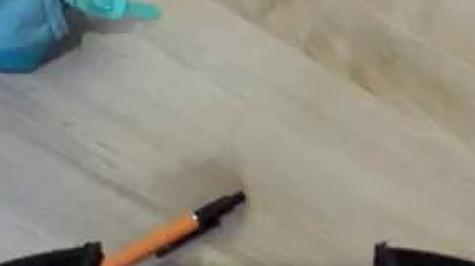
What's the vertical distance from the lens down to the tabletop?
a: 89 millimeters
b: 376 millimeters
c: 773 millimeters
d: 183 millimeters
b
